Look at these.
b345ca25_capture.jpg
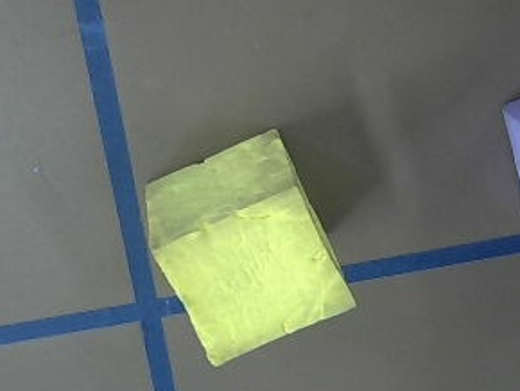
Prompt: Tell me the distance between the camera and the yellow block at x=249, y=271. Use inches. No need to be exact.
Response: Roughly 12 in from the viewpoint.

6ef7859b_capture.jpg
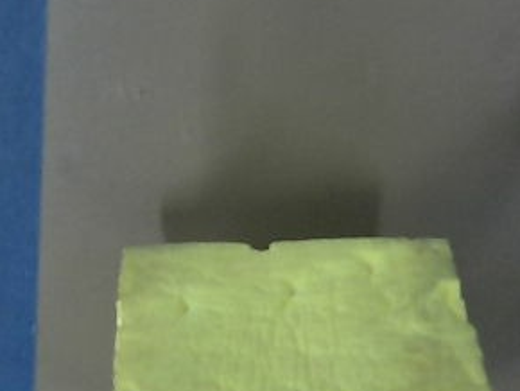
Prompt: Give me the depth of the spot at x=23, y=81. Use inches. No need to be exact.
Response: Approximately 6 in.

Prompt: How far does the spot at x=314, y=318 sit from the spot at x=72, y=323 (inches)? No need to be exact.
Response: Roughly 3 in in a straight line.

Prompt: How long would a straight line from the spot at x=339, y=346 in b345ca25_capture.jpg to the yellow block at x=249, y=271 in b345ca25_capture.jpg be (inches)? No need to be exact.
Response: 4 in

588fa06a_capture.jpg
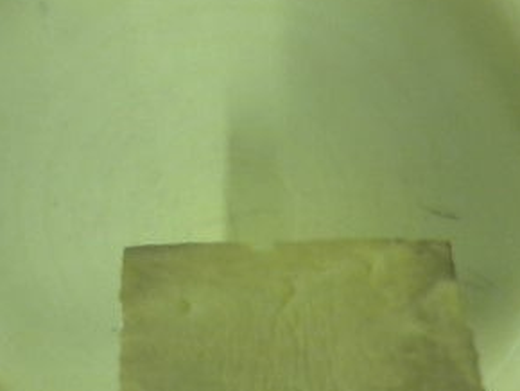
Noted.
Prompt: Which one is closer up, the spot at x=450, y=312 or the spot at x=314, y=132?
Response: It's the spot at x=450, y=312.

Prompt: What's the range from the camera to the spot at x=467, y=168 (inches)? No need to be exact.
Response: Approximately 8 in.

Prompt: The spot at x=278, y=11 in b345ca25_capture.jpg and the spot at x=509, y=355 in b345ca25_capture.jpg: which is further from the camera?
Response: The spot at x=509, y=355 in b345ca25_capture.jpg, I'd say.

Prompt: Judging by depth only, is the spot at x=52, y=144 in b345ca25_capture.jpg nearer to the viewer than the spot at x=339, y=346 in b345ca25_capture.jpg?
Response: yes

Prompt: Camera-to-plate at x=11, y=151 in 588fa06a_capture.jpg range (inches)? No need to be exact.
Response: The camera is 7 in from the plate at x=11, y=151 in 588fa06a_capture.jpg.

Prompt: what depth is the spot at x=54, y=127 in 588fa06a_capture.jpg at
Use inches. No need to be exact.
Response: Close to 7 in.

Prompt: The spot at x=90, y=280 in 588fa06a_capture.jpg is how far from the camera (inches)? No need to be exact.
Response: The camera is 8 in from the spot at x=90, y=280 in 588fa06a_capture.jpg.

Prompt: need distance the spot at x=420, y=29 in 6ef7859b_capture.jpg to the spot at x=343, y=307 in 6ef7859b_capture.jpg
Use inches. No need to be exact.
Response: I'd say 2 in.

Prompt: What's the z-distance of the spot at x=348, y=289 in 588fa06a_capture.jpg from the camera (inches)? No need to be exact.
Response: 6 in.

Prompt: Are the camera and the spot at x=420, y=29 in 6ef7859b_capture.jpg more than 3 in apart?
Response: yes

